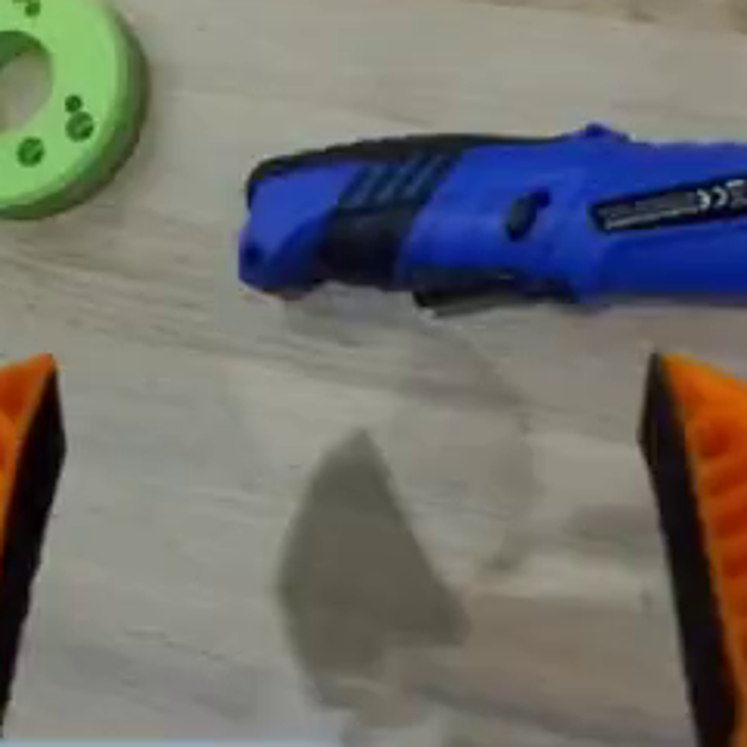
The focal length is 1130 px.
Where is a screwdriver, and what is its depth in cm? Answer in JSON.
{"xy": [609, 215], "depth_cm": 32.0}
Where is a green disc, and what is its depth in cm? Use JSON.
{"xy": [20, 88], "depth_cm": 40.9}
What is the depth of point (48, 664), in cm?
37.3
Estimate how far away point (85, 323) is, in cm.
39.1
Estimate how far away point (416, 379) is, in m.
0.366
